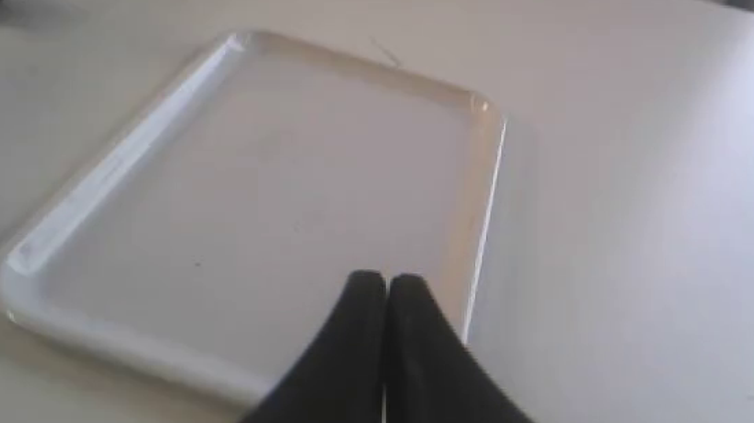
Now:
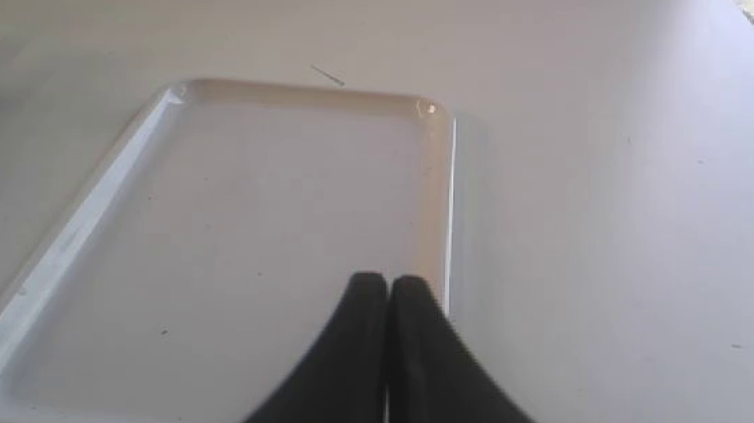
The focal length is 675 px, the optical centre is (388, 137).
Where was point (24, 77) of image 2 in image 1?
out of view
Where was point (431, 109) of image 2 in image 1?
[485, 106]
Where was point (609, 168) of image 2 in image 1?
[649, 197]
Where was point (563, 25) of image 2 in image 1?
[625, 48]
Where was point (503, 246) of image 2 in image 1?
[533, 251]
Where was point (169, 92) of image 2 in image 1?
[233, 38]
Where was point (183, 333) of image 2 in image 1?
[215, 269]
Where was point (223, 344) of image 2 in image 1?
[251, 287]
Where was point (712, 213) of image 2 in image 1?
[744, 261]
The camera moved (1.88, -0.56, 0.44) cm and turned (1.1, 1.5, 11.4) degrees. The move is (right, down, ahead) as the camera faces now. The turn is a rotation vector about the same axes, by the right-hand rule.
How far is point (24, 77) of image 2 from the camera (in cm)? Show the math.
In image 1: out of view, so can't triangulate
Depth ≈ 50.3 cm
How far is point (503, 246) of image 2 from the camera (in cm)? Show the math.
In image 1: (533, 251)
Lens distortion: small
Without the rotation = (533, 251) rotated by (-1.1, -1.5, -11.4) degrees = (536, 234)
Disparity in x = 536 - 503 = 33 px
Pixels from centre = 536 - 388 = 148 px
Depth = (focal length * move right - pixels from centre * move ahead) / disparity = (675 * 1.88 - 148 * 0.44) / 33 = (1269 - 65.12) / 33 = 1203.88 / 33 = 36.5 cm
